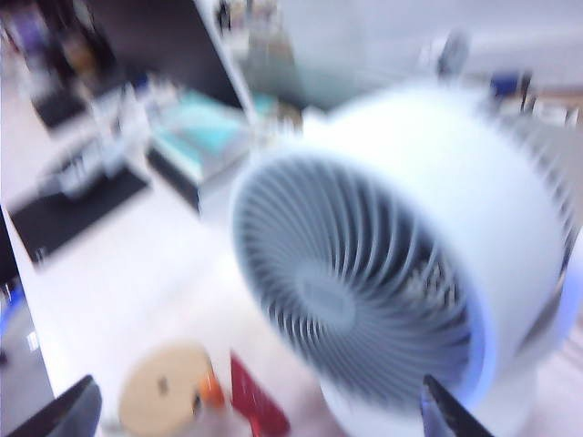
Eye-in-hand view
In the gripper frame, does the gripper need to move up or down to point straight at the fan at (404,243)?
down

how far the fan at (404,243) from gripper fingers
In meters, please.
0.121 meters

